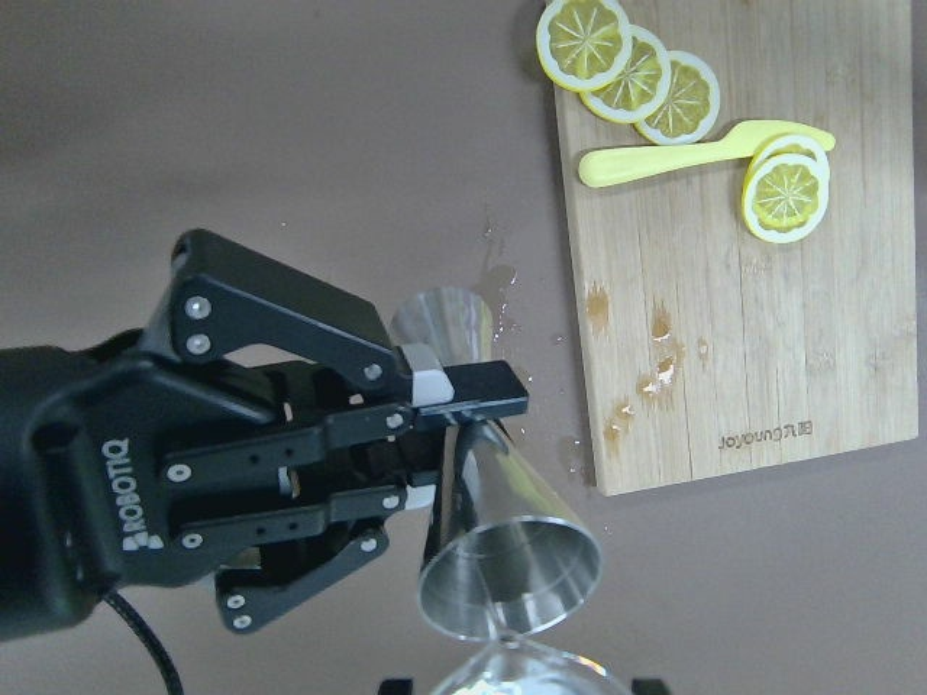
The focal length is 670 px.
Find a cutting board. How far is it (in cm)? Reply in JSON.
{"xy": [742, 354], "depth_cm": 45.6}
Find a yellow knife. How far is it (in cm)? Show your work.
Pixel: (619, 165)
Opposite edges: (578, 169), (821, 130)
Size in pixels = sqrt((821 - 578)^2 + (169 - 130)^2) = 246 px
True size ≈ 16.4 cm
Depth = focal length * true size / size in pixels = 670 * 16.4 / 246 = 44.7 cm
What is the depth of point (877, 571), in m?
0.519
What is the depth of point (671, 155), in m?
0.419
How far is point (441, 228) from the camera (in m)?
0.433
